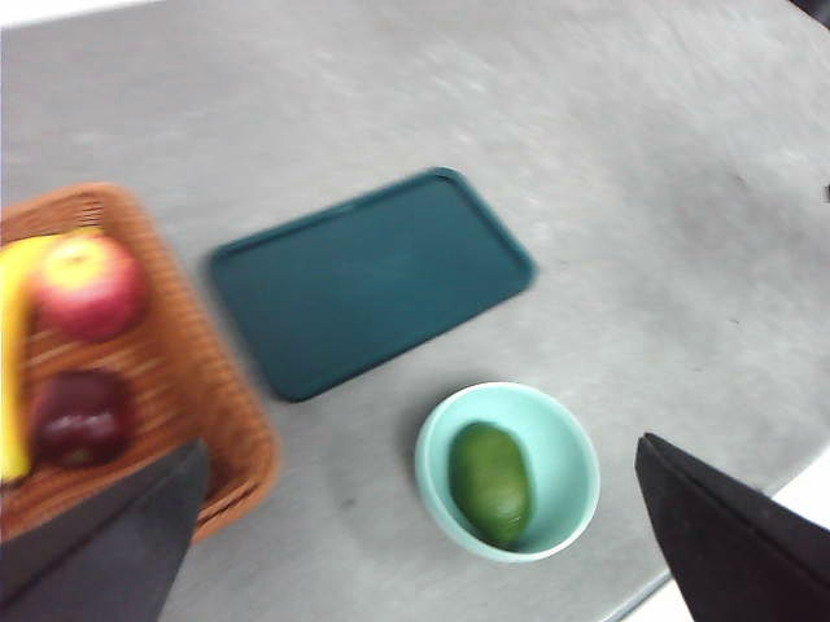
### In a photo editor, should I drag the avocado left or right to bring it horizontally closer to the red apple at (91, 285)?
left

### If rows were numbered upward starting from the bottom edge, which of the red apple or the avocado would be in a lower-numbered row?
the avocado

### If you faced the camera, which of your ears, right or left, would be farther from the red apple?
left

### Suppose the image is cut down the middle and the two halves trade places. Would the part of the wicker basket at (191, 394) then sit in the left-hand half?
no

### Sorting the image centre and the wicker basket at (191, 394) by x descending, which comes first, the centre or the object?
the centre

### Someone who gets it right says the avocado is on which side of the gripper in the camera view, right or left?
right

